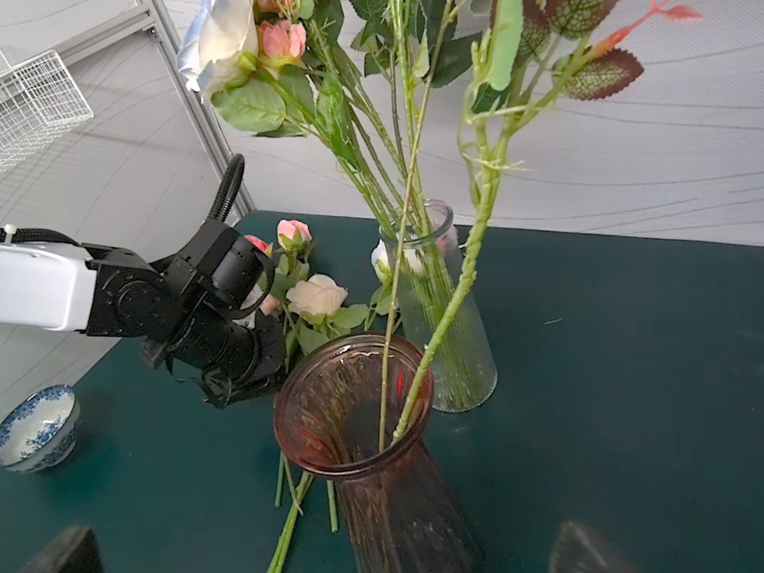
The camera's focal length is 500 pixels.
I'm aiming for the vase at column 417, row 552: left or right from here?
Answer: right
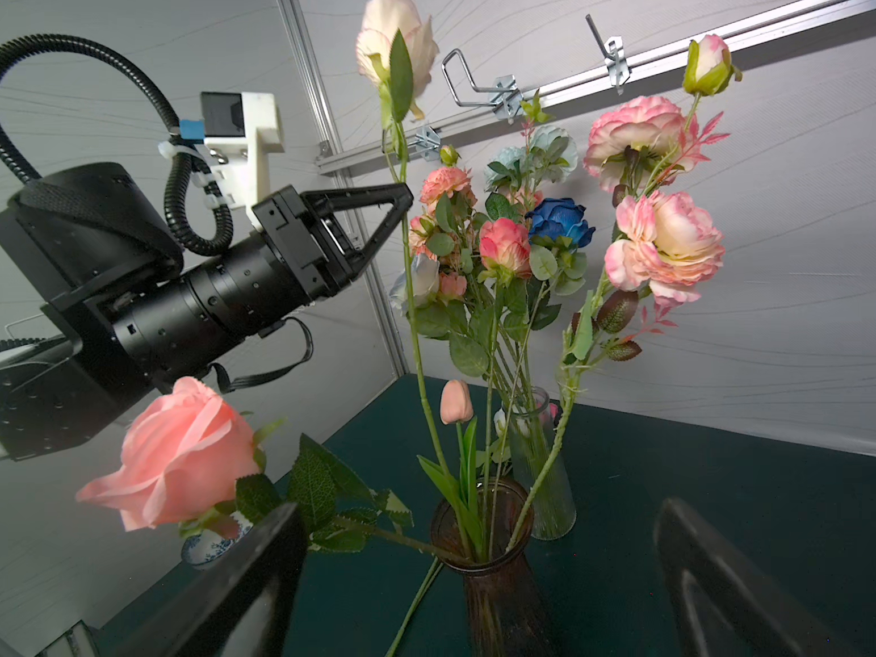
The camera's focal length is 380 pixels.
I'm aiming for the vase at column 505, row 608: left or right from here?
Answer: right
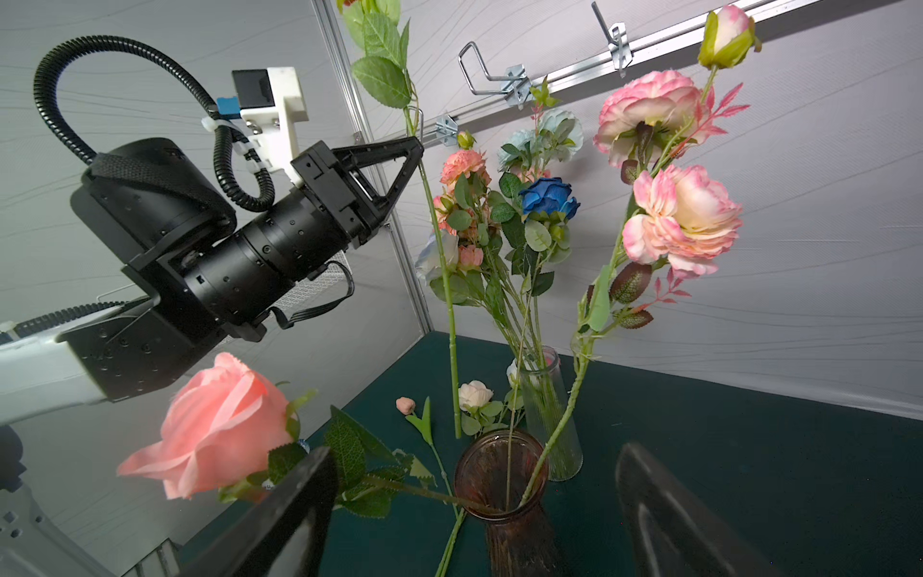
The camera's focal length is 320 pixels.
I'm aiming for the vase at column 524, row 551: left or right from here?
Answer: right
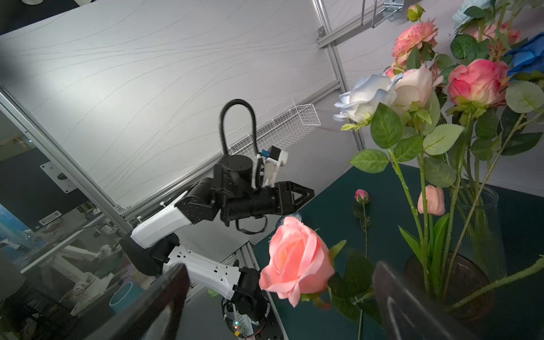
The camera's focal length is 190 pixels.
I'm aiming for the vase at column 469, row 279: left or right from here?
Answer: right
